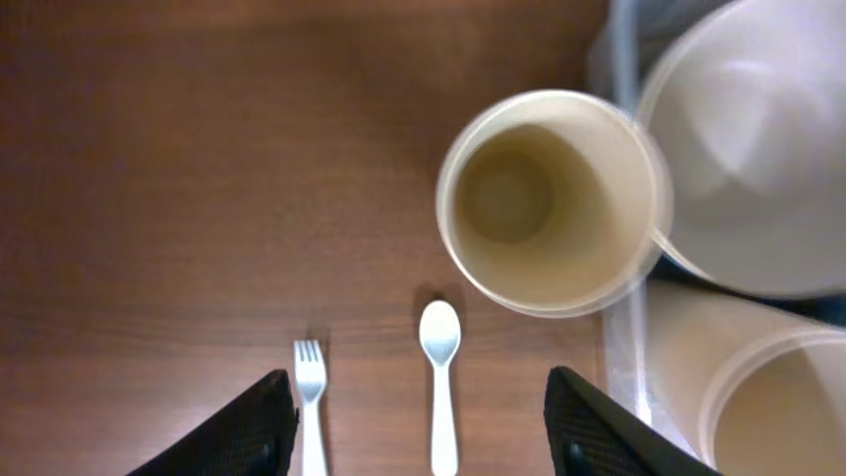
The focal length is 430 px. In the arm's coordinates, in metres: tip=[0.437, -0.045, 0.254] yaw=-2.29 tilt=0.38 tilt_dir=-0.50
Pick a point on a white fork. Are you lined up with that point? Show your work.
White fork: at (309, 368)
Where the gripper would land: (450, 254)
Offset right in the picture ≈ -0.119 m
Offset up in the picture ≈ -0.099 m
Picture right, in the arm's axes = (cos(yaw), sin(yaw)) = (cos(-2.29), sin(-2.29)) = (-0.659, -0.752)
Picture up, in the arm's axes = (-sin(yaw), cos(yaw)) = (0.752, -0.659)
Move = offset right · picture right + offset up · picture up = -0.119 · (-0.659, -0.752) + (-0.099) · (0.752, -0.659) = (0.004, 0.155) m
Target = tip + move = (0.437, -0.045) + (0.004, 0.155) = (0.441, 0.110) m
Length of the move = √(0.004² + 0.155²) = 0.155 m
Lined up (within 0.02 m)? 0.155 ≥ 0.02, so no
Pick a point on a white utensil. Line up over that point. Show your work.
White utensil: at (439, 321)
Where the gripper would land: (450, 254)
Offset right in the picture ≈ -0.009 m
Offset up in the picture ≈ -0.054 m
Picture right, in the arm's axes = (cos(yaw), sin(yaw)) = (cos(-2.29), sin(-2.29)) = (-0.659, -0.752)
Picture up, in the arm's axes = (-sin(yaw), cos(yaw)) = (0.752, -0.659)
Move = offset right · picture right + offset up · picture up = -0.009 · (-0.659, -0.752) + (-0.054) · (0.752, -0.659) = (-0.035, 0.042) m
Target = tip + move = (0.437, -0.045) + (-0.035, 0.042) = (0.402, -0.003) m
Length of the move = √((-0.035)² + 0.042²) = 0.055 m
Lined up before the move (within 0.02 m)? 0.055 ≥ 0.02, so no
